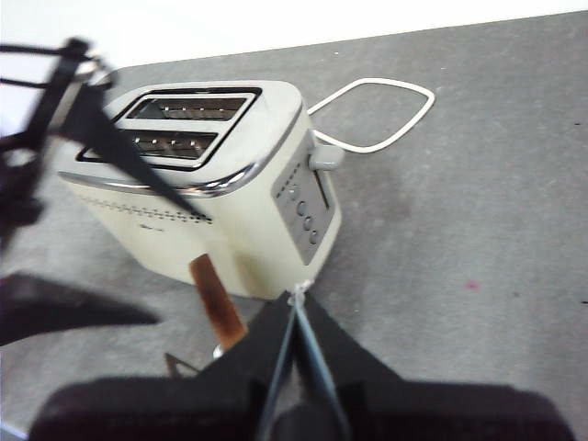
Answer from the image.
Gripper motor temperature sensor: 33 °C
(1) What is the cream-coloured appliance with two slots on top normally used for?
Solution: It is normally used for toasting slices of bread.
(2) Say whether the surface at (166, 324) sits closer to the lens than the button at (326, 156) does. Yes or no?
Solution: no
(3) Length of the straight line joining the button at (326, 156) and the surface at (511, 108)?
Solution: 12.4 in
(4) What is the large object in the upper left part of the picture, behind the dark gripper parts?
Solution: A cream two-slot toaster.
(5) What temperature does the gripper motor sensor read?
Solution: 33 °C
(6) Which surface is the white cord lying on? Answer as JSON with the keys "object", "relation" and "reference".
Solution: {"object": "white cord", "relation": "on", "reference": "grey surface"}
